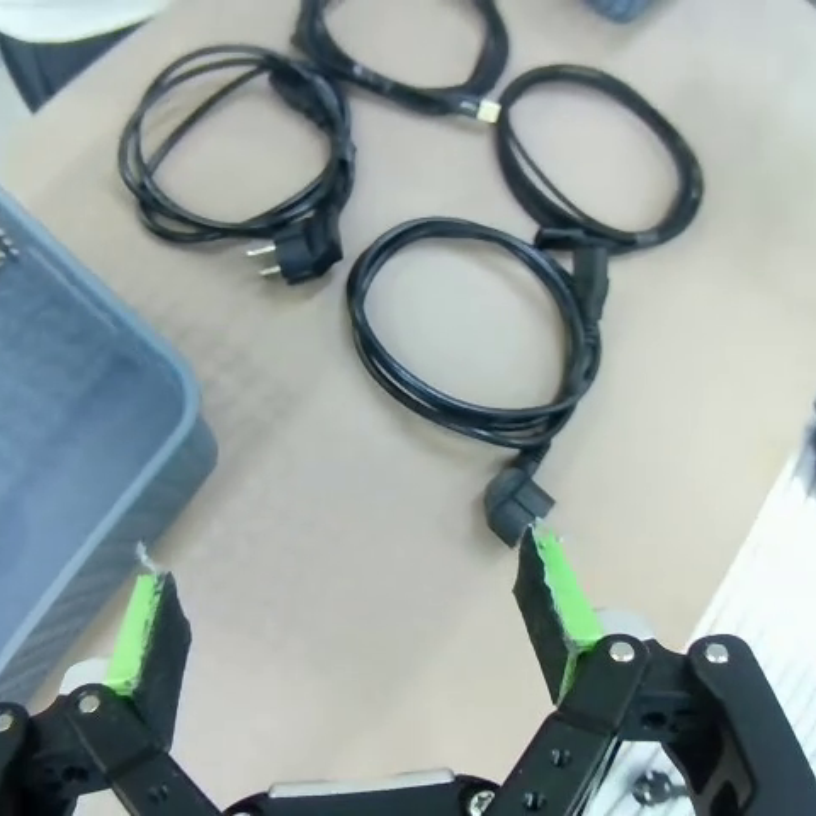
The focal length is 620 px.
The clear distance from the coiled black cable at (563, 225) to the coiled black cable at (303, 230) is 10 cm.
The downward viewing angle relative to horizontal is 76 deg.
